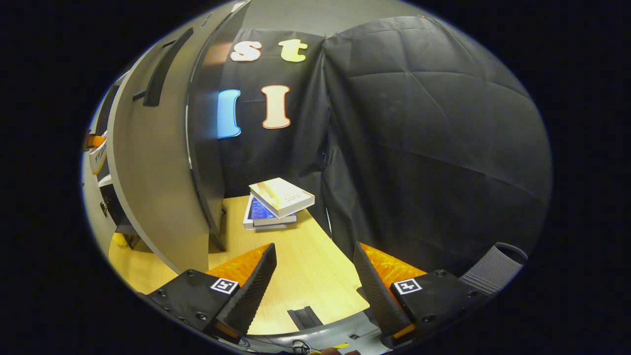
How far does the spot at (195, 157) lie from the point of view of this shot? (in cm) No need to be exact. 26 cm
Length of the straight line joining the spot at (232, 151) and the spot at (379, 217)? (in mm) 784 mm
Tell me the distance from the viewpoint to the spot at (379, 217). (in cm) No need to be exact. 67 cm
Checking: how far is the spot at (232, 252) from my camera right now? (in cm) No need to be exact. 40 cm
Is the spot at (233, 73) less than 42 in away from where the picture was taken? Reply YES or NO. YES
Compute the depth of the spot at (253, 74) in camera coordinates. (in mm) 594 mm
